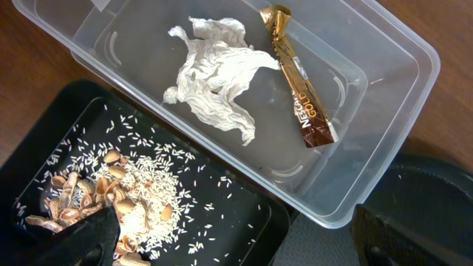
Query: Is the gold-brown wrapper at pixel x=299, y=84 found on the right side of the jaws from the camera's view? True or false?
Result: True
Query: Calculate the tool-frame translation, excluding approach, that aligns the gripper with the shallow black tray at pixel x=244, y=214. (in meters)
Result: 0.009 meters right, 0.139 meters down
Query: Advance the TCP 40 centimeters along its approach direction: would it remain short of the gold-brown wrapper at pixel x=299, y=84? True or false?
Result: False
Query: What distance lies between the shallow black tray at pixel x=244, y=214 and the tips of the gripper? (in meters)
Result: roughly 0.200 meters
